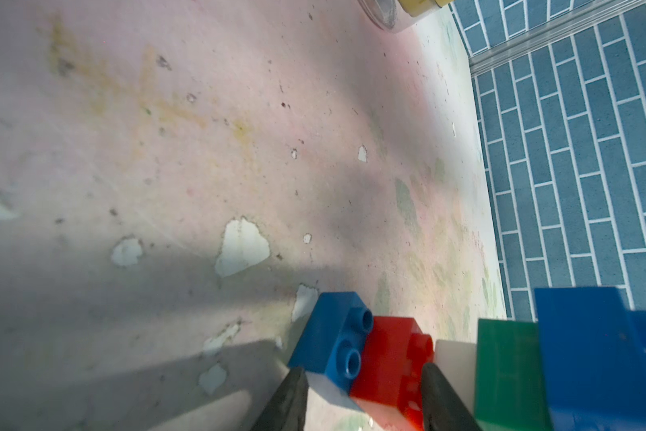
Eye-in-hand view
The small blue brick at (332, 342) left of the gripper? Write 1 for yes and 0 for no.
1
How much higher or lower than the tool line is the small blue brick at (332, 342), as seen by the wrist camera?
8 mm up
